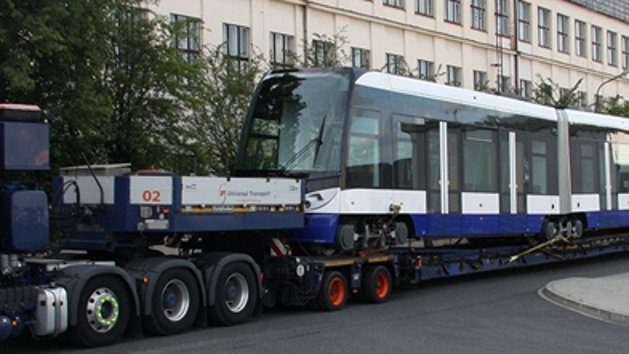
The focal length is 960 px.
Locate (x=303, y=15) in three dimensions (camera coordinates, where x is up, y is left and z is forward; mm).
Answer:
(6127, 425, 36430)

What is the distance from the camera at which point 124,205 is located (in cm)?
1285

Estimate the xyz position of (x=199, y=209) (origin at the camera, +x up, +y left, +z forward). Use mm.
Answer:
(-452, 1627, 13588)

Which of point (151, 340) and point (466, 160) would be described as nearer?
point (151, 340)

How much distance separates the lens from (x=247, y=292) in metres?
14.6

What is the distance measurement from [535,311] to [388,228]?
292cm

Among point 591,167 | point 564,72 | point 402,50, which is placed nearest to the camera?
point 591,167

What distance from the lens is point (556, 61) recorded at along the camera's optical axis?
186 ft

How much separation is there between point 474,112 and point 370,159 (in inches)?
168

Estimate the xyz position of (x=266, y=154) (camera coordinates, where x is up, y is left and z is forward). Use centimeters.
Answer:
(39, 83, 1665)

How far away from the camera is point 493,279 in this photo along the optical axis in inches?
877

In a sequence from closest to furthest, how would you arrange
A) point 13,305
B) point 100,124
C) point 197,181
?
1. point 13,305
2. point 197,181
3. point 100,124

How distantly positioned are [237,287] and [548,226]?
416 inches

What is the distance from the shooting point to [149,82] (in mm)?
22020

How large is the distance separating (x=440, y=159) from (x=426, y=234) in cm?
153

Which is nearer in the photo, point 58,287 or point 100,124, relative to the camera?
point 58,287

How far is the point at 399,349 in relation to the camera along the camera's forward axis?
11912 mm

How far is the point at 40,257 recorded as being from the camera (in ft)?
41.7

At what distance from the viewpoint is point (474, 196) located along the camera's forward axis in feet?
64.7

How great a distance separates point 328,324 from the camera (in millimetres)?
14477

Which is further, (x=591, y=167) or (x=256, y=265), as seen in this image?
(x=591, y=167)

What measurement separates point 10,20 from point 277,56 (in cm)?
1931

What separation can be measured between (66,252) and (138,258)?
3.47 feet
